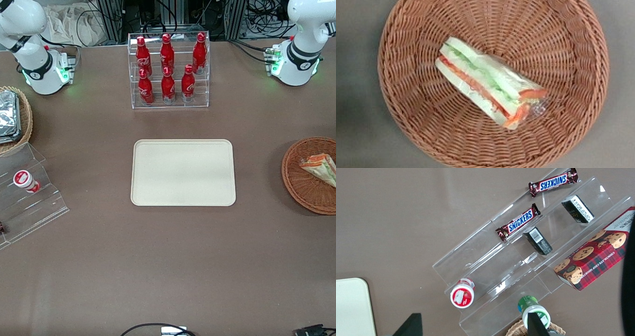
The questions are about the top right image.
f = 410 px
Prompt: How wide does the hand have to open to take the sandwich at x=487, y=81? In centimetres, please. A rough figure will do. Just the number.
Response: 6

